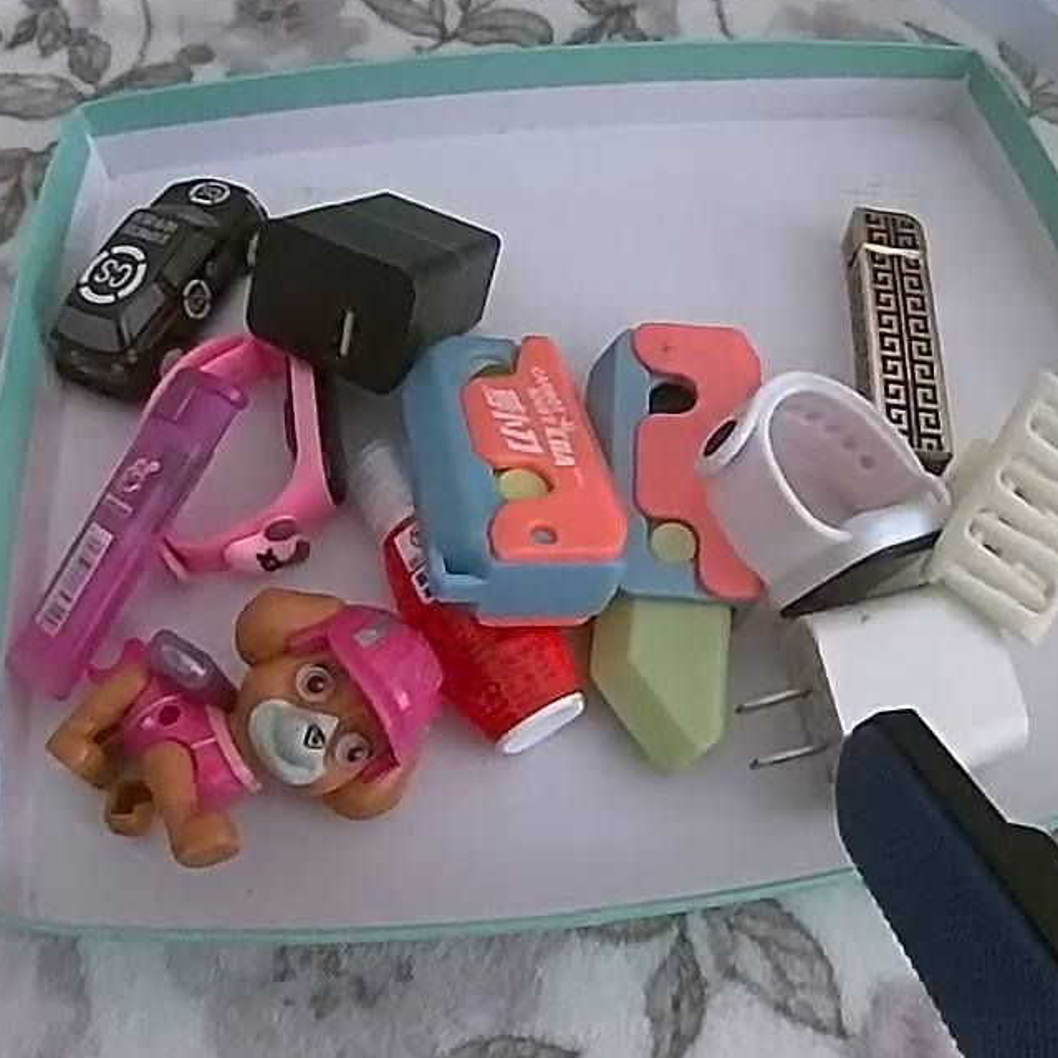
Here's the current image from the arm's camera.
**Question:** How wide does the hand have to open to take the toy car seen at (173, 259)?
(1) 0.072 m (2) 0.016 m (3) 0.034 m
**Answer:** 3

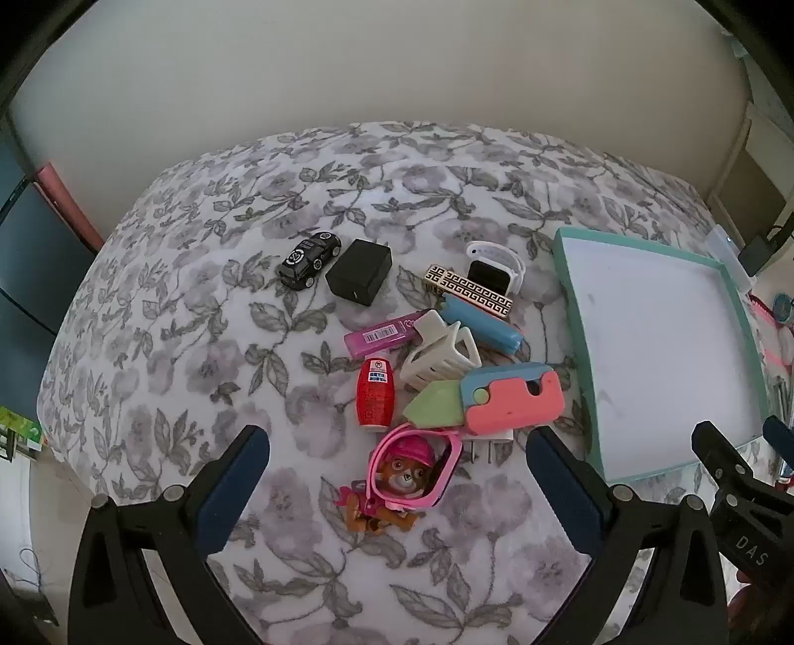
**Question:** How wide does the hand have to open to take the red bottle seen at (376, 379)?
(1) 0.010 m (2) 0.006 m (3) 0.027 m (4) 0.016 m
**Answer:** 3

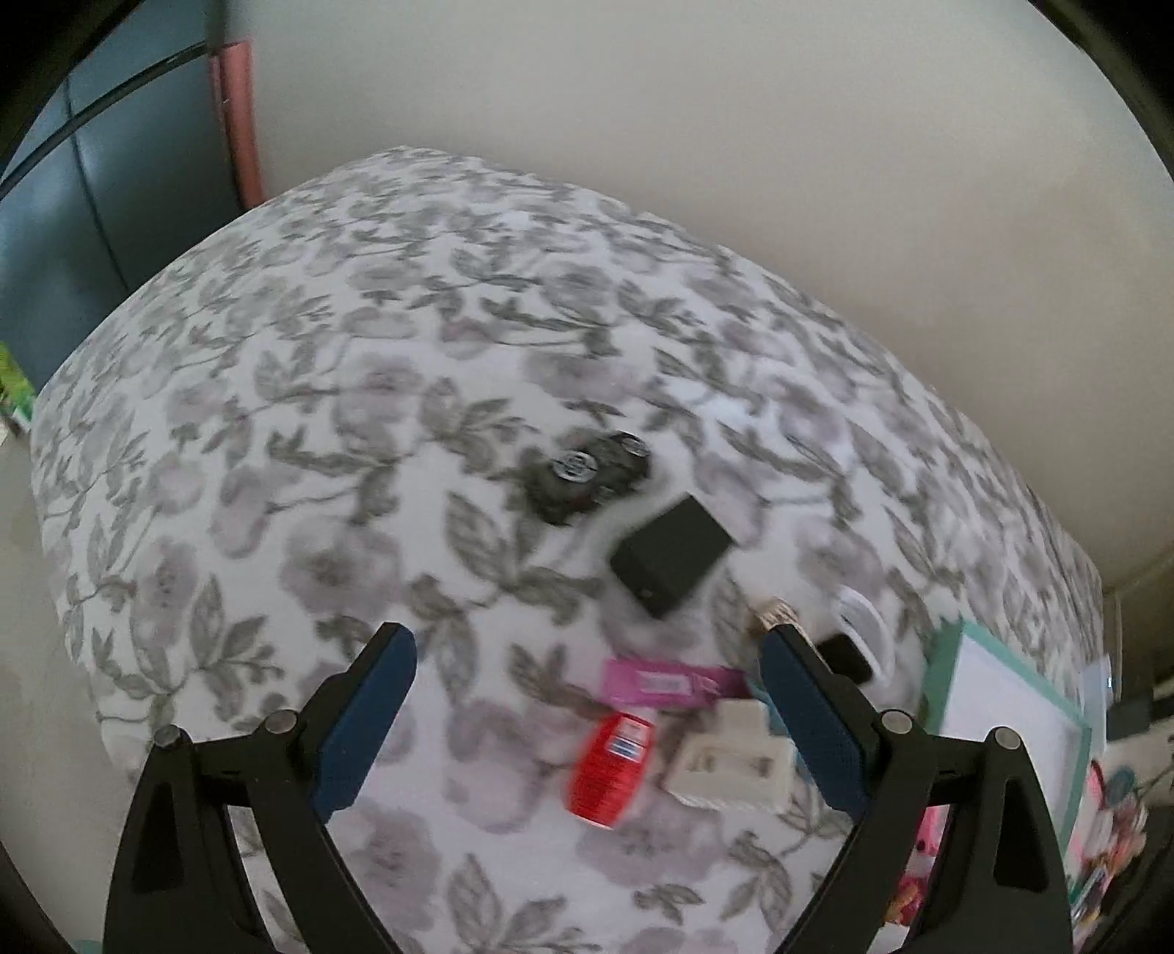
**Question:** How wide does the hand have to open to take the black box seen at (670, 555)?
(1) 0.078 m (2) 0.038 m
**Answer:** 2

